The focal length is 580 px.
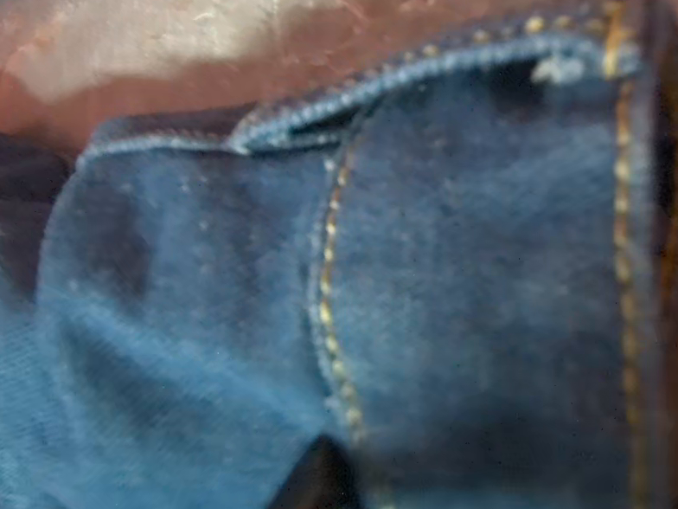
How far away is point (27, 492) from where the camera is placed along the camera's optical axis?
6.90 inches

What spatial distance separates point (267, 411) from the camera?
0.107m

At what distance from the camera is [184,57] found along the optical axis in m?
0.213

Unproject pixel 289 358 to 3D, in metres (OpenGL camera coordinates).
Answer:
(-0.007, -0.014, -0.099)

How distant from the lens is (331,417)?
0.092 metres

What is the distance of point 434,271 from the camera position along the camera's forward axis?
0.078 meters

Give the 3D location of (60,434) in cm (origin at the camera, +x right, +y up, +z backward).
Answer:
(-5.8, -3.5, -15.3)

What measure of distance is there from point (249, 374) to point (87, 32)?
8.98 inches

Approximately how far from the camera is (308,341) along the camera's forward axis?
0.094 metres

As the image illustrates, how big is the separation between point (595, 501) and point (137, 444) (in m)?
0.089

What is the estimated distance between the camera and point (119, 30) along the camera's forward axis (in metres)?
0.254

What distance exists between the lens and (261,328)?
4.12 inches

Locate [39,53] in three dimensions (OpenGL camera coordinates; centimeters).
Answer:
(-14.9, 9.9, -32.4)

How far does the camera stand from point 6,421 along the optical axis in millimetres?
171
